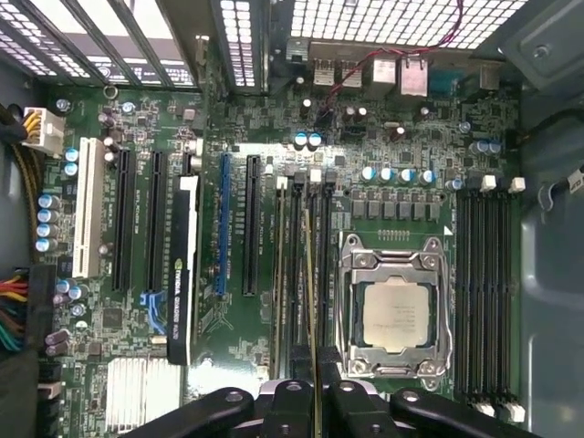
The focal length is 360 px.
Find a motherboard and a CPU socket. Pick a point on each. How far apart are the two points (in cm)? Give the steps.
Motherboard: pixel (213, 218), depth ≈ 19.6 cm
CPU socket: pixel (392, 326), depth ≈ 23.4 cm
Difference across the image ≈ 12.8 cm
Depth difference = 23.4 − 19.6 = 3.8 cm
Distance = √(difference across the image² + depth difference²) = √(12.8² + 3.8²) = 13.4 cm
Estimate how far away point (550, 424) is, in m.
0.223
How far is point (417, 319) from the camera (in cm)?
23.5
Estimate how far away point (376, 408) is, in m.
0.100
